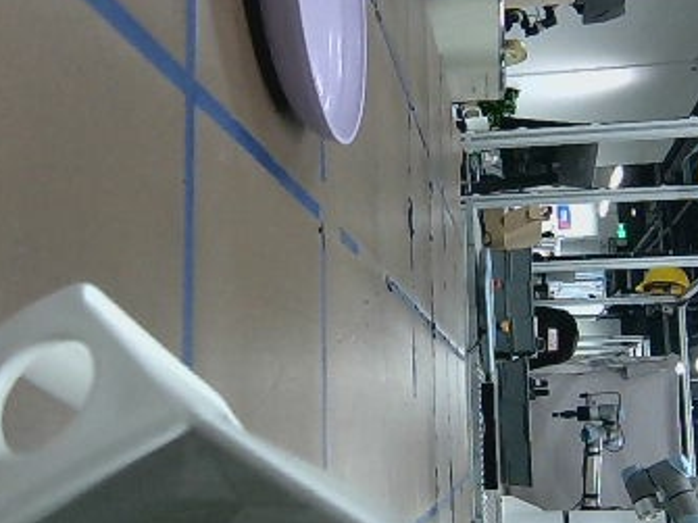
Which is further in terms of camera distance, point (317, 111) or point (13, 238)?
point (317, 111)

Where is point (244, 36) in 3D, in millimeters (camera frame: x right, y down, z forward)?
(-48, -104, 450)

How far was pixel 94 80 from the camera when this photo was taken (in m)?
0.287

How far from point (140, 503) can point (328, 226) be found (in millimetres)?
475

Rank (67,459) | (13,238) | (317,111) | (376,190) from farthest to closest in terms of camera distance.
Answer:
(376,190) > (317,111) > (13,238) > (67,459)

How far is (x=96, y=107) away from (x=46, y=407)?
92 millimetres

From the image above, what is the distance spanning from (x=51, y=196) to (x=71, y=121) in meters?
0.026

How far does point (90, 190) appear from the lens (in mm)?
282

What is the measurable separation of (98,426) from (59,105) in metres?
0.130

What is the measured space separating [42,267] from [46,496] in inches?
4.29

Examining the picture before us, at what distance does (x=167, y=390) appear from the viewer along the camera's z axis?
16.1 centimetres

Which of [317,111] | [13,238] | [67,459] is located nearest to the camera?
[67,459]

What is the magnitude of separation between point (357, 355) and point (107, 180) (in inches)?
17.82

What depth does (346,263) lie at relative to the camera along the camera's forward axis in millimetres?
692

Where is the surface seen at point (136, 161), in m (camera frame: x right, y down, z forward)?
(-0.069, -0.032, 0.316)

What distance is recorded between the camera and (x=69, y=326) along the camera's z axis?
0.642 ft

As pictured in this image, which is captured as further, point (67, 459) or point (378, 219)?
point (378, 219)

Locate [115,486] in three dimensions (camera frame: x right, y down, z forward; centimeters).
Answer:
(-3.7, 3.6, 15.5)

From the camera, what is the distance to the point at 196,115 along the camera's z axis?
378 millimetres

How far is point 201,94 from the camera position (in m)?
0.385

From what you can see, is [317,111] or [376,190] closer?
[317,111]

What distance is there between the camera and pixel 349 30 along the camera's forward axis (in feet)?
2.023

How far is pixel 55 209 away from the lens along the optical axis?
260 millimetres
